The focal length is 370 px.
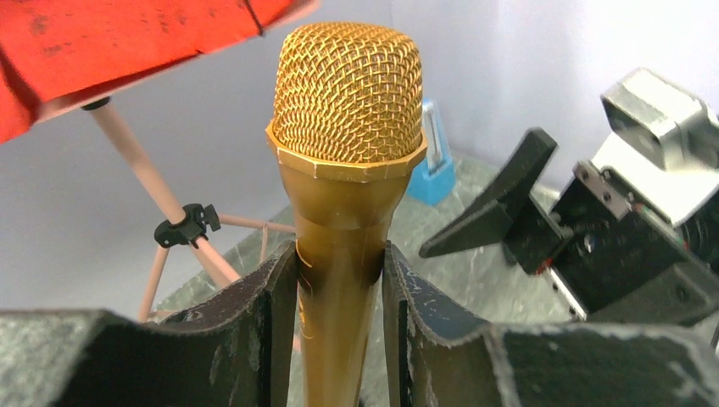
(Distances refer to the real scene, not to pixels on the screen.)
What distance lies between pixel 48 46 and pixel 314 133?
245 millimetres

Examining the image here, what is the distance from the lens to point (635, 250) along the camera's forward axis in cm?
20.6

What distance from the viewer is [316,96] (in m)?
0.097

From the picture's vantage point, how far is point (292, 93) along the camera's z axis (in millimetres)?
99

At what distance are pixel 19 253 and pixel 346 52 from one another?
627mm

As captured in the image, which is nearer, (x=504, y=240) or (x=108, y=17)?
(x=108, y=17)

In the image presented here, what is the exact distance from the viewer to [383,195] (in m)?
0.111

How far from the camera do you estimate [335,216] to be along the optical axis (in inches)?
4.47

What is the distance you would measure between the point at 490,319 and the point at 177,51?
0.526 m

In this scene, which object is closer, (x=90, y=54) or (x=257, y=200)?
(x=90, y=54)

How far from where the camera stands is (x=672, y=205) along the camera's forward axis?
0.198 meters

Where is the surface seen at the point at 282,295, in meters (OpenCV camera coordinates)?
(-0.021, 0.025, 0.103)

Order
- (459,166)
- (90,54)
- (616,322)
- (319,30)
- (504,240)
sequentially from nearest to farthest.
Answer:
(319,30) → (616,322) → (90,54) → (504,240) → (459,166)

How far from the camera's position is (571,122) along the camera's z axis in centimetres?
65.8

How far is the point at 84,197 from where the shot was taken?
0.528m

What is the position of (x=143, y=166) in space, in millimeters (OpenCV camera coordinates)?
(-212, -39, 358)

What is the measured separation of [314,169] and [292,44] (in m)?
0.034
